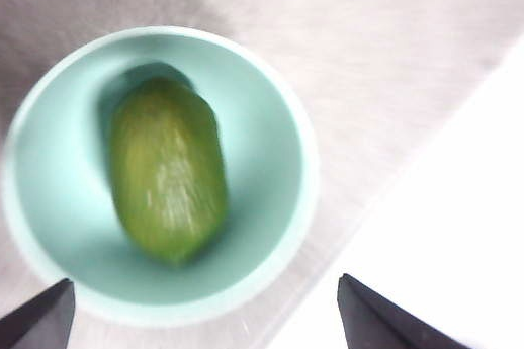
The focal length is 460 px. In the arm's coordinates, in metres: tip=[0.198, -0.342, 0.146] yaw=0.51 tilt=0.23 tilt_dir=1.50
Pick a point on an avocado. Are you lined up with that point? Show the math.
Avocado: pixel (168, 171)
Where the gripper would land: (188, 220)
Gap right in the image ~ -0.008 m
Gap up in the image ~ 0.023 m
Image right, in the arm's axes = (cos(yaw), sin(yaw)) = (cos(0.51), sin(0.51)) = (0.873, 0.488)
Image up, in the arm's axes = (-sin(yaw), cos(yaw)) = (-0.488, 0.873)
Move = gap right * image right + gap up * image up = -0.008 * (0.873, 0.488) + 0.023 * (-0.488, 0.873) = (-0.018, 0.016) m
Goal = tip + move = (0.198, -0.342) + (-0.018, 0.016) = (0.180, -0.326) m
Length of the move = sqrt((-0.018)**2 + 0.016**2) = 0.024 m
Lined up (within 0.02 m)? 0.024 >= 0.02, so no
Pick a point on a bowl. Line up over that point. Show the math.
Bowl: pixel (44, 189)
Where the gripper would land: (188, 220)
Gap right in the image ~ -0.060 m
Gap up in the image ~ 0.013 m
Image right, in the arm's axes = (cos(yaw), sin(yaw)) = (cos(0.51), sin(0.51)) = (0.873, 0.488)
Image up, in the arm's axes = (-sin(yaw), cos(yaw)) = (-0.488, 0.873)
Move = gap right * image right + gap up * image up = -0.060 * (0.873, 0.488) + 0.013 * (-0.488, 0.873) = (-0.059, -0.018) m
Goal = tip + move = (0.198, -0.342) + (-0.059, -0.018) = (0.139, -0.360) m
Length of the move = sqrt((-0.059)**2 + (-0.018)**2) = 0.062 m
Lined up already (within 0.02 m)? 0.062 >= 0.02, so no
